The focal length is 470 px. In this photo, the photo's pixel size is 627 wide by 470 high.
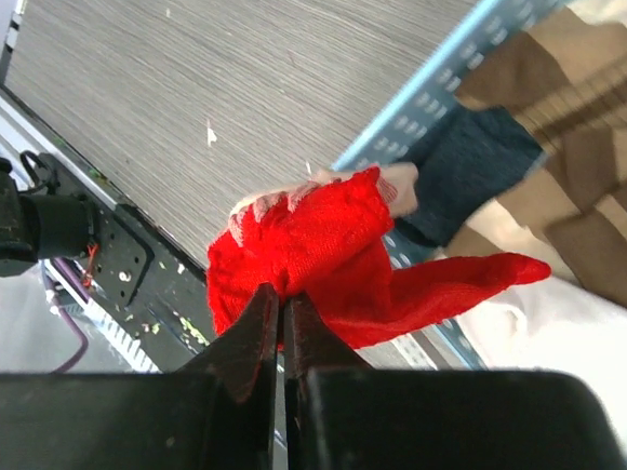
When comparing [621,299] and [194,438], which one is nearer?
[194,438]

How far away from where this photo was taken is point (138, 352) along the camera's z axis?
443 millimetres

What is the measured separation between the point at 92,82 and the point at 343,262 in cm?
42.5

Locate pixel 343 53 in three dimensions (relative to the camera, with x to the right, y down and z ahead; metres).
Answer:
(0.020, -0.127, 0.328)

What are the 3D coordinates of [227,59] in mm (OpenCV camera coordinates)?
(-70, -142, 377)

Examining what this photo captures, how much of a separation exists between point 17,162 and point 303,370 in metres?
0.568

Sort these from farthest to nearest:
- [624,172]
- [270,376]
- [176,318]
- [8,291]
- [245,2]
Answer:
[8,291] → [176,318] → [245,2] → [624,172] → [270,376]

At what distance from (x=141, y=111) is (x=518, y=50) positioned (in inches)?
13.02

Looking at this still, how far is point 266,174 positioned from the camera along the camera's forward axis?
36.5cm

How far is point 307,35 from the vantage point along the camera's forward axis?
341mm

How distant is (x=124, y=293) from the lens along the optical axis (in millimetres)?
440

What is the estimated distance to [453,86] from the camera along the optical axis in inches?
9.57

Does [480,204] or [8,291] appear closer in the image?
[480,204]

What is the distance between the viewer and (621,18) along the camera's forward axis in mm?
212

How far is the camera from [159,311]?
0.427 m

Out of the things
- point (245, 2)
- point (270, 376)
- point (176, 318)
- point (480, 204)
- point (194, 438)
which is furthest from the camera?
point (176, 318)

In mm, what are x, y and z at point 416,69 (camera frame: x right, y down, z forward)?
(66, -107, 305)

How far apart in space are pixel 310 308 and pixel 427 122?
172 mm

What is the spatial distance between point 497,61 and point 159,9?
1.042 ft

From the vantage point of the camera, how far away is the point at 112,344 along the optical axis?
1.511 ft

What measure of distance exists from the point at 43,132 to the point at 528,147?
0.484 metres

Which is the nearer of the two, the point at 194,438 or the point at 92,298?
the point at 194,438

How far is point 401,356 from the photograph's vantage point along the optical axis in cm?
32.0
